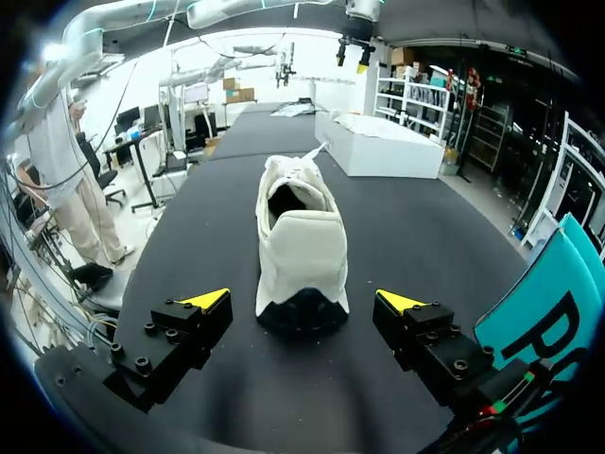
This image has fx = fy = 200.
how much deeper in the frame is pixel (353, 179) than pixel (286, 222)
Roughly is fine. Estimated 315 mm.
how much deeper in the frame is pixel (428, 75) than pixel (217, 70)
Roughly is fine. Estimated 1561 mm.
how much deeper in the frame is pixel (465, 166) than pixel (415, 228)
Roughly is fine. Estimated 2867 mm.
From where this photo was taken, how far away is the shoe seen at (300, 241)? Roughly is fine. It's 121 mm away.
